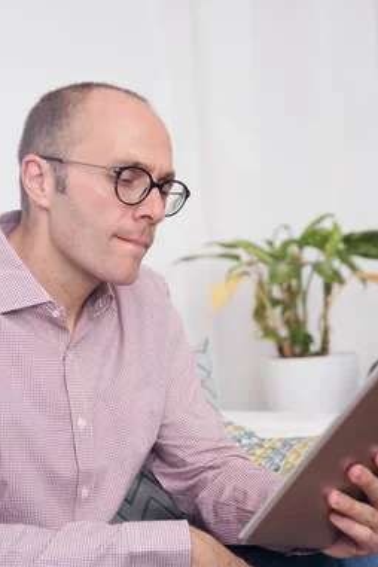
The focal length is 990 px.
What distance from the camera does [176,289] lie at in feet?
9.78

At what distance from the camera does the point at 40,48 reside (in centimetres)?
267

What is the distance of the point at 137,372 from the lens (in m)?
1.53

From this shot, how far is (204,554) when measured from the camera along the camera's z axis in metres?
1.22

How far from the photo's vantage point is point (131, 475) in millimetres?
1476

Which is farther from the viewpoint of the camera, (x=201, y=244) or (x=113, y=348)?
(x=201, y=244)

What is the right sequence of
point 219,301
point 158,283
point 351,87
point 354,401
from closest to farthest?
1. point 354,401
2. point 158,283
3. point 219,301
4. point 351,87

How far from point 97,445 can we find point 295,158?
2.09 m

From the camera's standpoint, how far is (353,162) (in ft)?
11.1

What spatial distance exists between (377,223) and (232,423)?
1514 mm

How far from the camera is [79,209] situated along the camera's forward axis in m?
1.46

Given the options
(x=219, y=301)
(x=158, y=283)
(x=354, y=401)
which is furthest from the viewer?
(x=219, y=301)

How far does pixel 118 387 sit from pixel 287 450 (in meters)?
0.43

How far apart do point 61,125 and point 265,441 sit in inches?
28.1

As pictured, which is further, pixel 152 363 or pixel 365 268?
pixel 365 268

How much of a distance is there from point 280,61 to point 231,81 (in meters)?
0.23

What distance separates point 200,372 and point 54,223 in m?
0.71

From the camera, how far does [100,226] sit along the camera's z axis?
1.46 m

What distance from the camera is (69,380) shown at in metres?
1.40

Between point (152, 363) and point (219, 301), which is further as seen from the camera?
point (219, 301)

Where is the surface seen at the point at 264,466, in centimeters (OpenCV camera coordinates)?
(13, 31, 165)

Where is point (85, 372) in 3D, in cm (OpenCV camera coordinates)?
(-15, 13, 146)

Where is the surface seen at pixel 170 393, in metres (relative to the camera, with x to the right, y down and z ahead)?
(-0.03, 0.18, 1.58)
